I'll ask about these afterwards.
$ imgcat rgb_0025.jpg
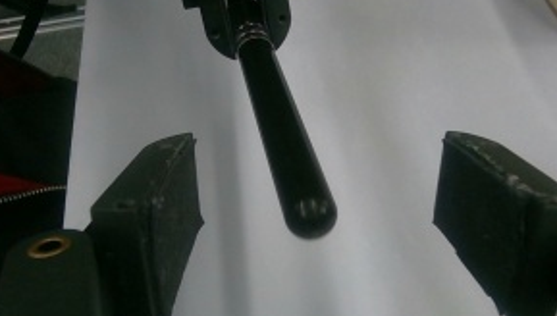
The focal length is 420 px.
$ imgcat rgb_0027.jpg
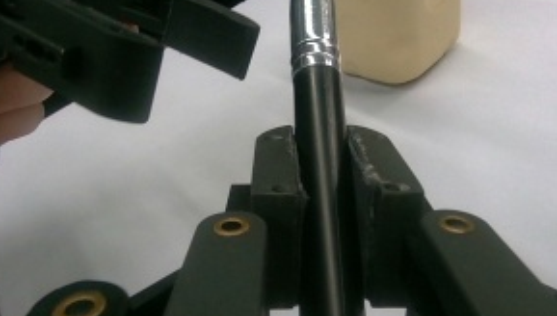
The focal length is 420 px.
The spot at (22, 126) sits twenty centimetres from the camera.
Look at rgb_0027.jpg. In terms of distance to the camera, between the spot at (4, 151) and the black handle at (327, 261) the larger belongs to the spot at (4, 151).
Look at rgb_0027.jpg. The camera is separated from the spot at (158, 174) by thirty-three centimetres.
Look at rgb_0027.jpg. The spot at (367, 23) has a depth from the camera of twenty-nine centimetres.
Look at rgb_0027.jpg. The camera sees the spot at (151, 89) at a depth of eleven centimetres.
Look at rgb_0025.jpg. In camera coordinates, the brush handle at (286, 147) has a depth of ten centimetres.
